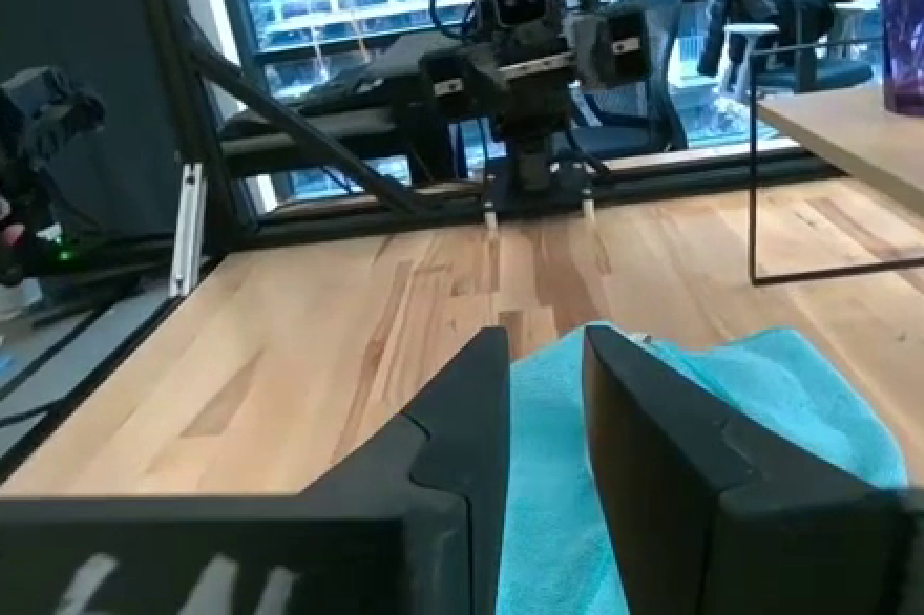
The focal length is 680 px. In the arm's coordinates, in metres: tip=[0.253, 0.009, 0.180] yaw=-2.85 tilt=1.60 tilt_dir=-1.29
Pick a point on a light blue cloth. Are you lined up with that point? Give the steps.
Light blue cloth: at (767, 372)
Spot straight below the gripper: below the image
Offset right in the image: about 0.125 m
Offset up in the image: about 0.235 m
Image right, in the arm's axes = (cos(yaw), sin(yaw)) = (cos(-2.85), sin(-2.85)) = (-0.958, -0.287)
Image up, in the arm's axes = (-sin(yaw), cos(yaw)) = (0.287, -0.958)
Move = offset right * image right + offset up * image up = 0.125 * (-0.958, -0.287) + 0.235 * (0.287, -0.958) = (-0.052, -0.261) m
Goal = tip + move = (0.253, 0.009) + (-0.052, -0.261) = (0.201, -0.252) m
Length of the move = sqrt((-0.052)^2 + (-0.261)^2) = 0.266 m
Lined up (within 0.02 m)? 0.266 >= 0.02, so no
